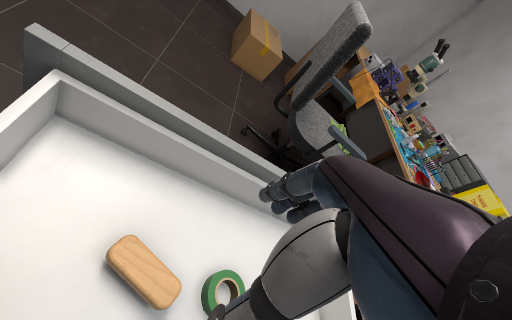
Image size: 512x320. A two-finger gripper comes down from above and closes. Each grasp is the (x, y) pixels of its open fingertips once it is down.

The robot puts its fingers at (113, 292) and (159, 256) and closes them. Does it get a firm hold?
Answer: Yes

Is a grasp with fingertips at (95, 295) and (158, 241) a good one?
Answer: Yes

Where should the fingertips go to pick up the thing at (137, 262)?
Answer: [[118, 296], [158, 255]]

